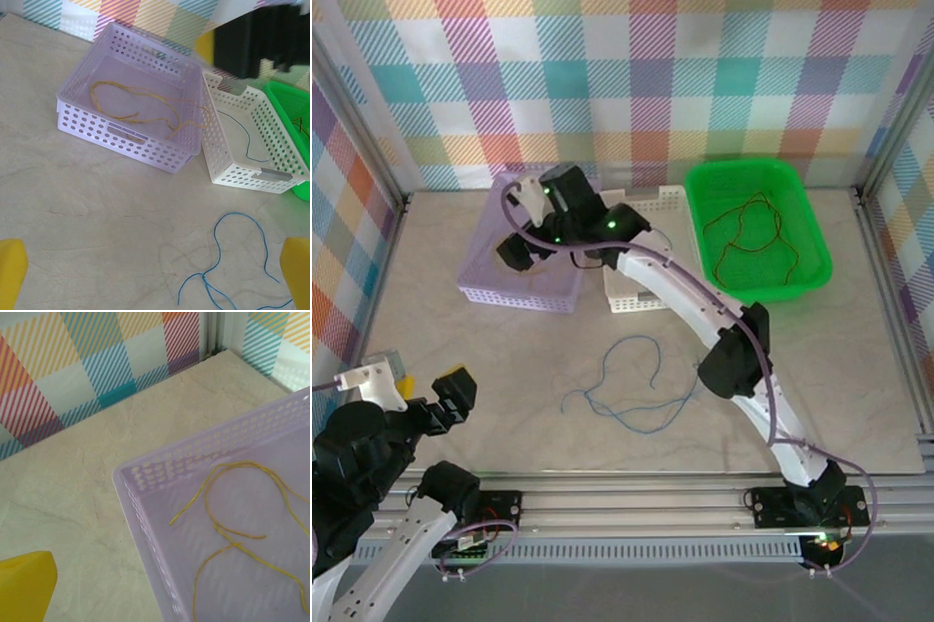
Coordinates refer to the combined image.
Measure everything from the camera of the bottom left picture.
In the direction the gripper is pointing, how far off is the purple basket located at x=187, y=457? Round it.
Around 26 centimeters.

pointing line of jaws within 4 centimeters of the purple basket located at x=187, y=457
No.

